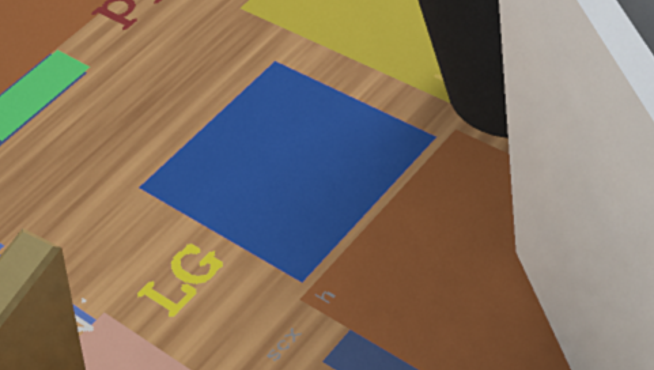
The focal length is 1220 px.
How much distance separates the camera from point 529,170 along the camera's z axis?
0.383 m

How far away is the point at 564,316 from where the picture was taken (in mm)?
396

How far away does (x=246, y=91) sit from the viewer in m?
0.528

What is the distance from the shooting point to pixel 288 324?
44.5 cm

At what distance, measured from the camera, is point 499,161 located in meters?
0.480

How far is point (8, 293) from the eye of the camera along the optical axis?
205 millimetres
